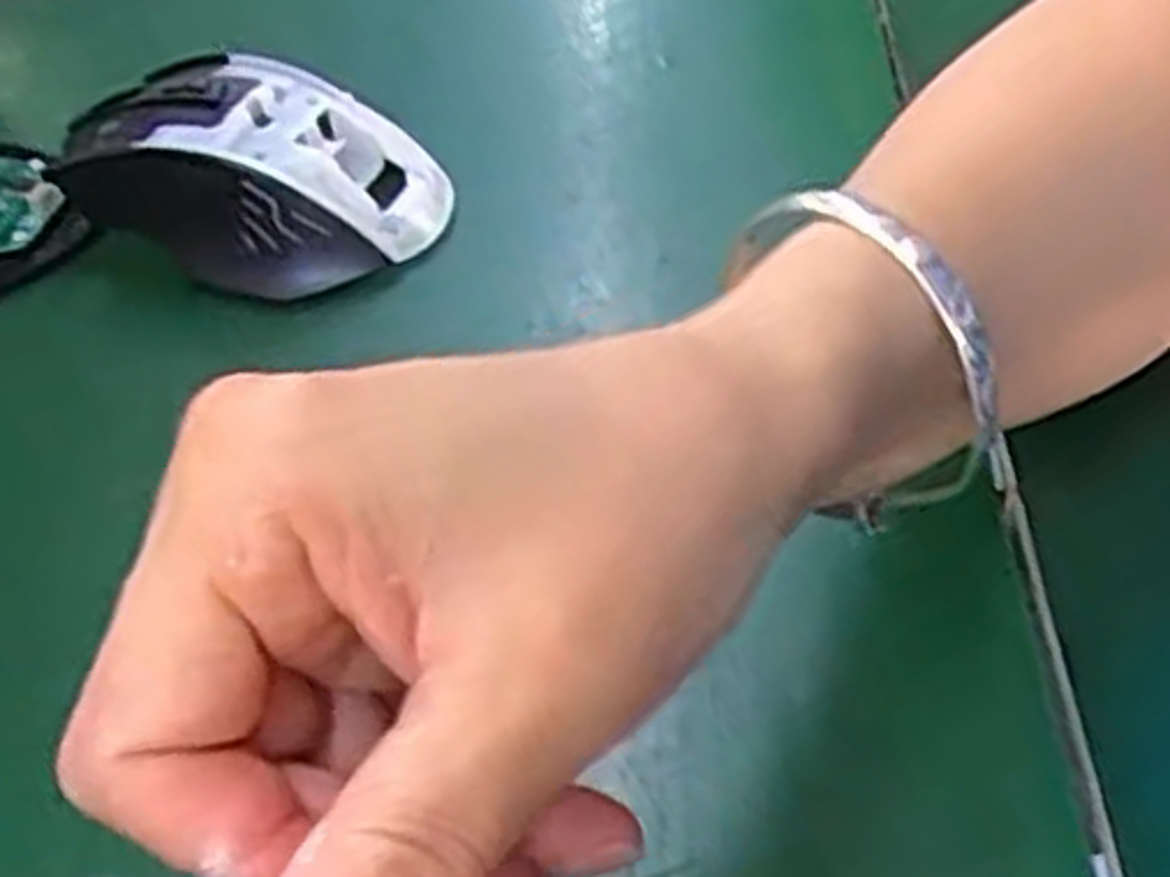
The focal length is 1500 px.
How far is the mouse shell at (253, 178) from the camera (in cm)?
43.3
